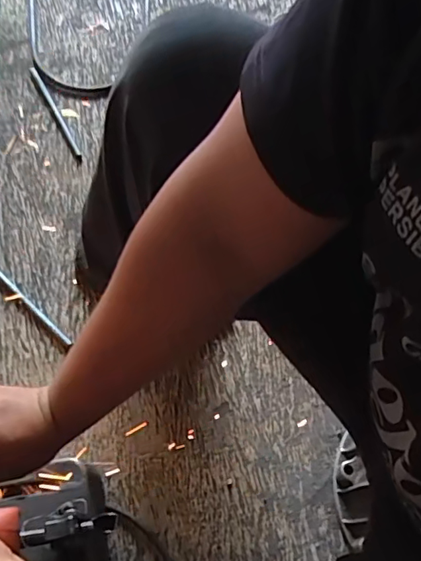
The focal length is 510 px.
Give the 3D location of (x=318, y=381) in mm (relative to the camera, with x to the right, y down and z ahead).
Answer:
(103, 98, 473)

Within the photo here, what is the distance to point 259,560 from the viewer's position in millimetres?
611

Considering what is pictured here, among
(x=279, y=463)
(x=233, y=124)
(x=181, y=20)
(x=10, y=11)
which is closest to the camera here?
(x=233, y=124)

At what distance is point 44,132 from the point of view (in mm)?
1000

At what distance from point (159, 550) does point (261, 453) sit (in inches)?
7.21

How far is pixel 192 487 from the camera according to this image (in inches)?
26.01

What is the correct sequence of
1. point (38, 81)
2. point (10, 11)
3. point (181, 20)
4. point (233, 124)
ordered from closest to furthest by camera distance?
point (233, 124) < point (181, 20) < point (38, 81) < point (10, 11)

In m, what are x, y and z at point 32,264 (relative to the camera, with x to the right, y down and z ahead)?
(-0.284, -0.019, 0.849)

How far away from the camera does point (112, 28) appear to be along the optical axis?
1.140m

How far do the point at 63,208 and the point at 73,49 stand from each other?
39.0 cm

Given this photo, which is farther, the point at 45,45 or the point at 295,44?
the point at 45,45

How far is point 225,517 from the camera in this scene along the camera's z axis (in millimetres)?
639

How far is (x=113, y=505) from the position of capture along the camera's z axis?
64.8 centimetres

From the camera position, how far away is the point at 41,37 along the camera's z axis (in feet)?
3.632

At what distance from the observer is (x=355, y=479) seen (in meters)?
0.622

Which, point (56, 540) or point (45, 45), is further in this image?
point (45, 45)

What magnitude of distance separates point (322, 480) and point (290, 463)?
0.049m

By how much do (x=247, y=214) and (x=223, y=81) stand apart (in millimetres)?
178

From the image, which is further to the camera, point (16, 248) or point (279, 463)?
point (16, 248)

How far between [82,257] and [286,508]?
43.1 centimetres

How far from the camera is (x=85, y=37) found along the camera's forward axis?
1.121 metres

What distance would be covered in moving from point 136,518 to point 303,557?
22.3 centimetres

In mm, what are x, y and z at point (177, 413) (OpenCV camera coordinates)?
(-46, 194, 715)
